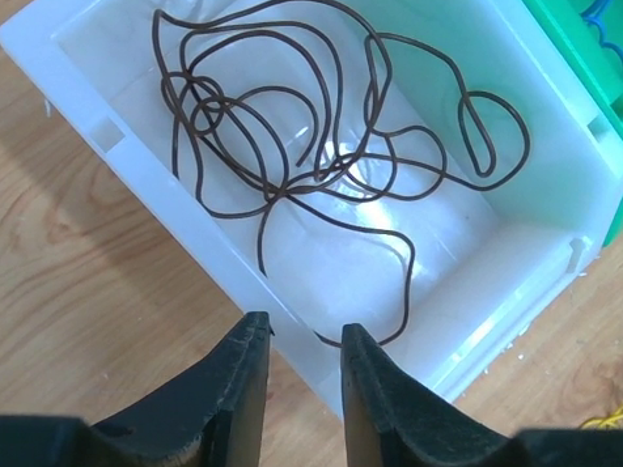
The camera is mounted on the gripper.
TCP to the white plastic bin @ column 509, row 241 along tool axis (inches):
3
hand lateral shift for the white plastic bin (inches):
3 right
